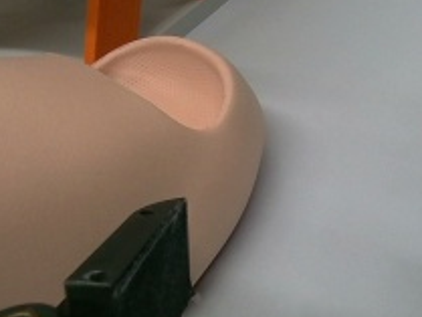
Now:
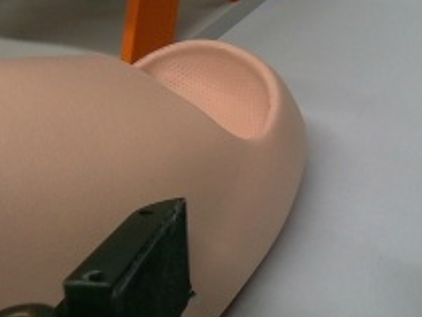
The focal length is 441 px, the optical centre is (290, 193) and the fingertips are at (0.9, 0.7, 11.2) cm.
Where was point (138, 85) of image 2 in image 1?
[89, 83]
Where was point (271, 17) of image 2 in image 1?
[238, 12]
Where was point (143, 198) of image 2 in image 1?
[91, 191]
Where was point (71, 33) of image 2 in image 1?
[37, 38]
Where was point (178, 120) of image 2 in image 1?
[129, 115]
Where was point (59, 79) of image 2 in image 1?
[3, 79]
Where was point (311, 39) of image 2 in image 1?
[277, 32]
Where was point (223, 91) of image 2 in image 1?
[182, 86]
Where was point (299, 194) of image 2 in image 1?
[258, 183]
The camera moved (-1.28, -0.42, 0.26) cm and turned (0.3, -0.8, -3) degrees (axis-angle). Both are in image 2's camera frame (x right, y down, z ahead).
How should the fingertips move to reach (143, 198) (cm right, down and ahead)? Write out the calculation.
Match in image 1: (91, 191)
Lens distortion: small
Without the rotation = (91, 191) rotated by (-0.3, 0.8, 3) degrees = (99, 183)
Disparity in x = 99 - 143 = -44 px
Pixels from centre = 99 - 290 = -191 px
Depth = (focal length * move right - pixels from centre * move ahead) / disparity = (441 * (-1.28) - (-191) * 0.26) / (-44) = (-564.48 - (-49.66)) / (-44) = -514.82 / (-44) = 11.7 cm
Right of the camera = (x - centre x) * depth / focal length = (143 - 290) * 11.7 / 441 = -3.9 cm
Down from the camera = (y - centre y) * depth / focal length = (198 - 193) * 11.7 / 441 = 0.1 cm
Offset = (right, down, depth) - fingertips = (-3.9, 0.1, 11.7) - (0.9, 0.7, 11.2) = (-4.8, -0.6, 0.5) cm
Between the fingers? maybe
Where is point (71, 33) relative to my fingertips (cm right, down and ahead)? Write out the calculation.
Match in image 1: (37, 38)
Lens distortion: small
Without the rotation = (37, 38) rotated by (-0.3, 0.8, 3) degrees = (54, 29)
Disparity in x = 54 - 71 = -17 px
Pixels from centre = 54 - 290 = -236 px
Depth = (focal length * move right - pixels from centre * move ahead) / disparity = (441 * (-1.28) - (-236) * 0.26) / (-17) = (-564.48 - (-61.36)) / (-17) = -503.12 / (-17) = 29.6 cm
Right of the camera: about -14.8 cm
Down from the camera: about -10.9 cm
Offset = (right, down, depth) - fingertips = (-14.8, -10.9, 29.6) - (0.9, 0.7, 11.2) = (-15.7, -11.6, 18.4) cm
Between the fingers? no
